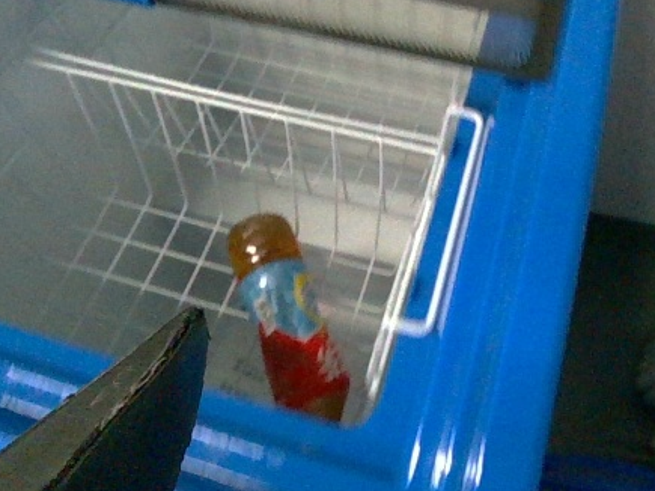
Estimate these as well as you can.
Q1. With the camera held level facing south, which way from centre lies the fridge at pixel [556, 207], east or west?
A1. west

Q2. Bucketing x into two bins where bin 0 is the right half, which does the part of the fridge at pixel [556, 207] fall in, column 0 or column 1?
A2. column 0

